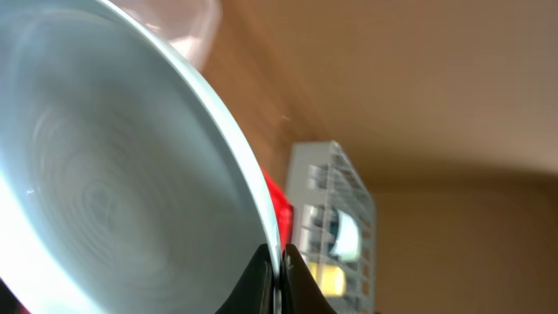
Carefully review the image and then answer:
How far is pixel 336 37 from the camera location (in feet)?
1.997

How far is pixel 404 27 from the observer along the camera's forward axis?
0.560 meters

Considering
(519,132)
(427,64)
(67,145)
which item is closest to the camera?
(67,145)

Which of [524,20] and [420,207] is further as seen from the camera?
[420,207]

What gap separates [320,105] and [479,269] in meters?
0.777

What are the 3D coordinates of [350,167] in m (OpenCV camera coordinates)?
(0.193, 0.027, 0.776)

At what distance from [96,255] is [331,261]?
25.44 inches

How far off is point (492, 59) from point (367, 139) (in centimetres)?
39.7

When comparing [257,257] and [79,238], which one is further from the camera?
[79,238]

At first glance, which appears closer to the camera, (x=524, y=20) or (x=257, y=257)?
(x=257, y=257)

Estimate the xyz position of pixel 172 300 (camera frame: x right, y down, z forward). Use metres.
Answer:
(-0.052, 0.070, 0.137)

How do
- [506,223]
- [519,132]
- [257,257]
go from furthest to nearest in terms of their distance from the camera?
1. [506,223]
2. [519,132]
3. [257,257]

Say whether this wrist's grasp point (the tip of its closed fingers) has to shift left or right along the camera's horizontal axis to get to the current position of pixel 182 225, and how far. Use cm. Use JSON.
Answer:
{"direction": "left", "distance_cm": 4.3}

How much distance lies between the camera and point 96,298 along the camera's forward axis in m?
0.147

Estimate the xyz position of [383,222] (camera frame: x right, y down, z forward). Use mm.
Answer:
(423, 264, 1151)

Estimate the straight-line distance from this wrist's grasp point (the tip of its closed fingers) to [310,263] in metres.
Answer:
0.507

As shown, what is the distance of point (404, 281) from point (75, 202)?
3.710ft

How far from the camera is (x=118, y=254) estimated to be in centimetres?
14.2

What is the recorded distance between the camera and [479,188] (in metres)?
1.051

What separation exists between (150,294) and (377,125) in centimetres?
81.2

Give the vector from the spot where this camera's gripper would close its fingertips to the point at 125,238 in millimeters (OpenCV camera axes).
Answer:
(-76, 7, 45)

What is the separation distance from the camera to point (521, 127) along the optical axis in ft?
2.459

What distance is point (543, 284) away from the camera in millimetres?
861

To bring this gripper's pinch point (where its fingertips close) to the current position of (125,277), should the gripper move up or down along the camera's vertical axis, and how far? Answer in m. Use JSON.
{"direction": "down", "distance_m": 0.027}

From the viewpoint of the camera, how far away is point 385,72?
26.43 inches

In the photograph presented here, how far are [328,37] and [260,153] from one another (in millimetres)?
295

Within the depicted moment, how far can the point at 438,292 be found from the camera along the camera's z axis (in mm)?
965
